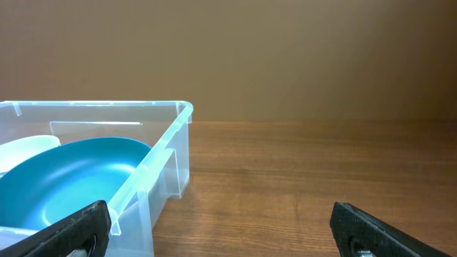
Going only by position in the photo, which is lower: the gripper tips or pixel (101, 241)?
pixel (101, 241)
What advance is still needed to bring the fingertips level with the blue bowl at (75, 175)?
23.1 centimeters
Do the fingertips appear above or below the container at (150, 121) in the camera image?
below
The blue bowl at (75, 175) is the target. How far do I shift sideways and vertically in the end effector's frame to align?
left 24.5 centimeters, down 15.2 centimeters
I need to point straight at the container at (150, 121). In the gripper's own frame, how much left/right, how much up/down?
left 13.4 centimeters, down 8.6 centimeters
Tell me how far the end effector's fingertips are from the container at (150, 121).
33.7 centimeters
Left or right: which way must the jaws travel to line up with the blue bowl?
left
